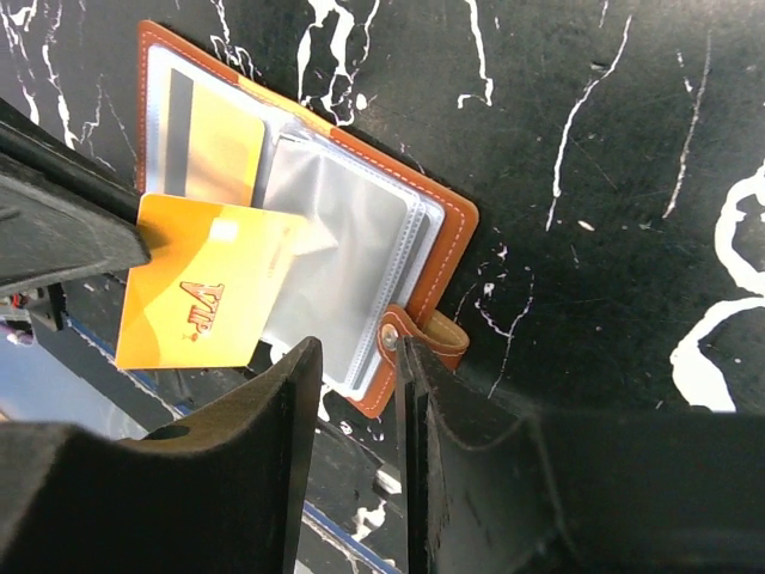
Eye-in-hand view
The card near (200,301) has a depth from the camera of 17.4 centimetres.
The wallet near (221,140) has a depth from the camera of 18.1 centimetres.
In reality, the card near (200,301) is 5.3 centimetres wide.
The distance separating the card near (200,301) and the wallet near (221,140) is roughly 6.3 centimetres.
